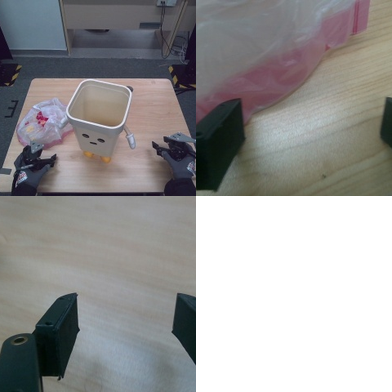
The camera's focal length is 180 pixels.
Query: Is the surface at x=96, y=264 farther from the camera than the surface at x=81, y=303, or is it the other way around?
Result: The farther one is the surface at x=96, y=264.
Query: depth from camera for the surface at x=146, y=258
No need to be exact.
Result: Close to 0.18 m.
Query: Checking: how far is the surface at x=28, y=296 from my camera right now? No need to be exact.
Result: The surface at x=28, y=296 sits about 0.18 m away.
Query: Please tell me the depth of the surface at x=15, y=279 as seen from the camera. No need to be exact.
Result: Approximately 0.19 m.
